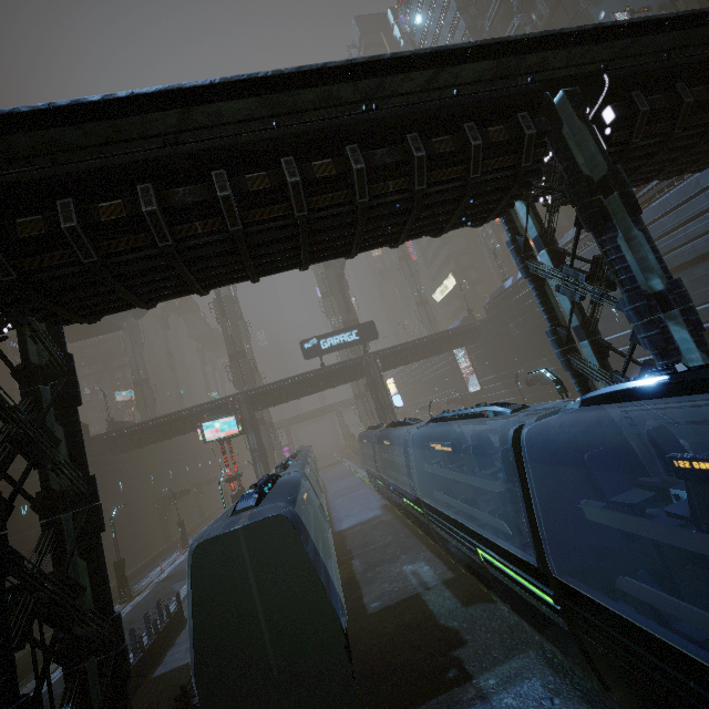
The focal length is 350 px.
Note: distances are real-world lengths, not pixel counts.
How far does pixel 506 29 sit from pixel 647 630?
55.5 meters

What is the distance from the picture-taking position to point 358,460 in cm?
6050

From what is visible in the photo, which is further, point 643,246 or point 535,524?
point 643,246

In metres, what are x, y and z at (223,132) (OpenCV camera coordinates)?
(-2.60, -4.40, 7.02)

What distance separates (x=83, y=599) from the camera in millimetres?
7500

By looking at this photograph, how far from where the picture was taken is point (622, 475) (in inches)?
218

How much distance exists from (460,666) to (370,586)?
682cm

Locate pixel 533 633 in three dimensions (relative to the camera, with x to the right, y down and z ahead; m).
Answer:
(4.97, 7.74, 9.84)

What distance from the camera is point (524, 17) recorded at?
35.0 meters

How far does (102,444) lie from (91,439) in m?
1.59

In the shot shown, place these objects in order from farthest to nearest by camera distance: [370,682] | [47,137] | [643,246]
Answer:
[370,682] > [643,246] > [47,137]

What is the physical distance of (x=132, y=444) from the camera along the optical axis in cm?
3306

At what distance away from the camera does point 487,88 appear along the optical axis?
26.6 ft

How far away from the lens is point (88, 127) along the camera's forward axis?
6086mm

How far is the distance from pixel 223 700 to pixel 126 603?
20846 mm

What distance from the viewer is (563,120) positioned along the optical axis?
338 inches

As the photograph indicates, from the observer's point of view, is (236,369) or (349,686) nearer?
(349,686)

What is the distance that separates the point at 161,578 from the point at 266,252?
88.3 feet

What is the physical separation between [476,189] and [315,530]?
13.4 metres

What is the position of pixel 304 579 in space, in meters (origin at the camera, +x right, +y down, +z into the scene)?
(-1.00, 4.47, 7.02)

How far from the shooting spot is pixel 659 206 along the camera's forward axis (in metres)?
18.9

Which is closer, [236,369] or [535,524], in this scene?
[535,524]

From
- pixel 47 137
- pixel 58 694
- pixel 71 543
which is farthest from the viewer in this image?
pixel 58 694
